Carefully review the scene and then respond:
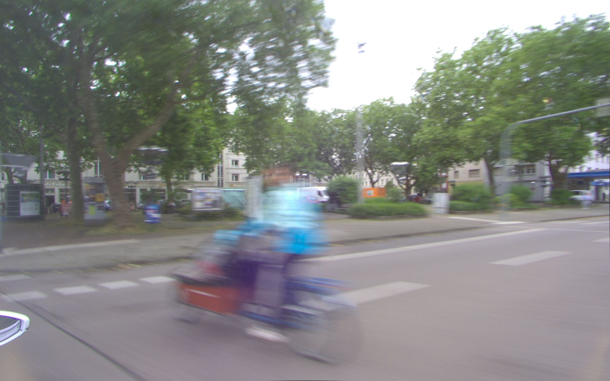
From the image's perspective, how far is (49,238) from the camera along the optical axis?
45.9ft

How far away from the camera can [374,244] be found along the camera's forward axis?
1107cm

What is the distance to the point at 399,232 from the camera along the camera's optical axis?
13485mm

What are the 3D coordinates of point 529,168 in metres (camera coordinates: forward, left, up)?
(55.16, -39.57, 4.82)

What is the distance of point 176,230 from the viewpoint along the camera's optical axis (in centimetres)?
1511

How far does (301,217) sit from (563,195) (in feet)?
136

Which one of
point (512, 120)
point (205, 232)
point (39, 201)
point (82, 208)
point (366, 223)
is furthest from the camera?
point (512, 120)

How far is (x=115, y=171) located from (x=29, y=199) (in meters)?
13.0

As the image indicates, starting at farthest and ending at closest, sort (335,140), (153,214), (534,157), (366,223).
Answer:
(335,140), (534,157), (366,223), (153,214)

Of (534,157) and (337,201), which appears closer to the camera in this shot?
(337,201)

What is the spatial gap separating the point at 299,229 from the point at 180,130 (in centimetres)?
2282

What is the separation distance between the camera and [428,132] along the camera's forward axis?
141 ft

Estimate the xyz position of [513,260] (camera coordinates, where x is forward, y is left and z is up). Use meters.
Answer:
(7.87, -5.24, -1.55)

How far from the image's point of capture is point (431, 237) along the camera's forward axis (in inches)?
503

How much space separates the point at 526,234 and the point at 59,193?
64708 millimetres

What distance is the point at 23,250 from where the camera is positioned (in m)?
10.2

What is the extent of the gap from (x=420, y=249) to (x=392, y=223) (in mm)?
7604

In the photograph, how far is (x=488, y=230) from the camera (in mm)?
14878

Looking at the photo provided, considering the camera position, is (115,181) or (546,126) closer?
(115,181)

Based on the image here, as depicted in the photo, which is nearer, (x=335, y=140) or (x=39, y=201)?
(x=39, y=201)

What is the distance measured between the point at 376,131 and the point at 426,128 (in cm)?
1020

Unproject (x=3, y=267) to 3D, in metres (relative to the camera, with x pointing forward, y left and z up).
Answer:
(7.64, 7.38, -1.67)

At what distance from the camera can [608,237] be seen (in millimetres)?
11689
